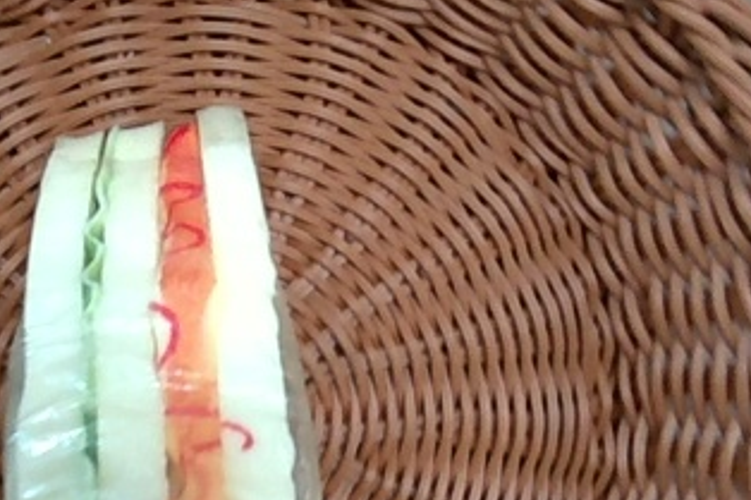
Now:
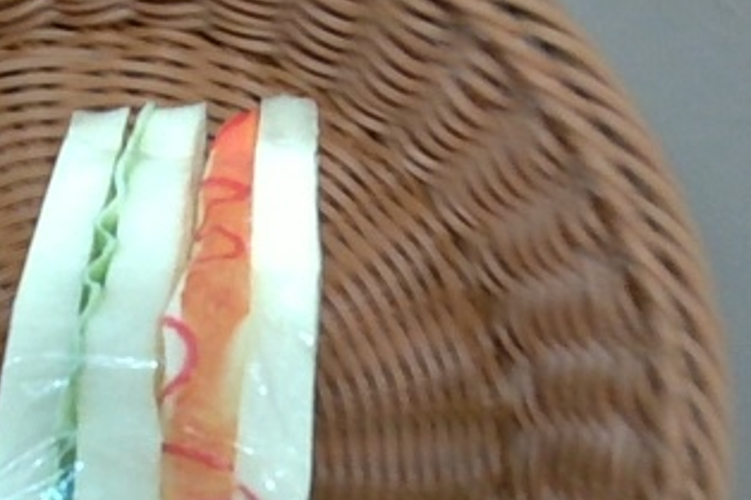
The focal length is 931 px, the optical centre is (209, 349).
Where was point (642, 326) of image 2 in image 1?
out of view
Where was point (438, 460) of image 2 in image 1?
out of view
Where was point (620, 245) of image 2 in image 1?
out of view
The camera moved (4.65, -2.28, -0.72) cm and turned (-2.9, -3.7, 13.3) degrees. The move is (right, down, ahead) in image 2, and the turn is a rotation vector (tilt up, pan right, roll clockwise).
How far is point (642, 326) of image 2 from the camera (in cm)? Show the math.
Match in image 1: out of view, so can't triangulate
Depth ≈ 20.9 cm
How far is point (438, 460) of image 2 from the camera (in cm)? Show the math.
Match in image 1: out of view, so can't triangulate
Depth ≈ 25.4 cm
